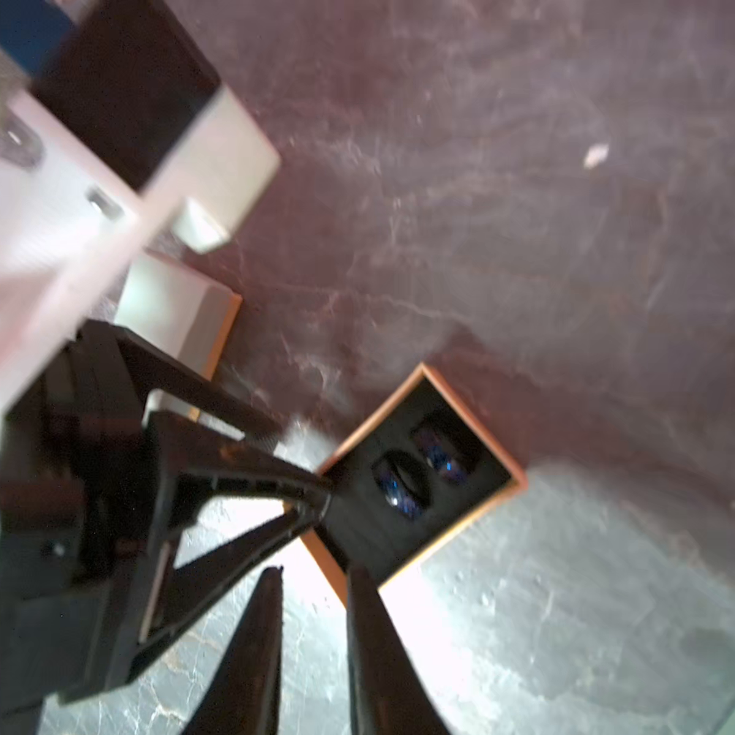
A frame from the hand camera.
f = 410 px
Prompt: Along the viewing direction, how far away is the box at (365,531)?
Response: 15.7 cm from the camera.

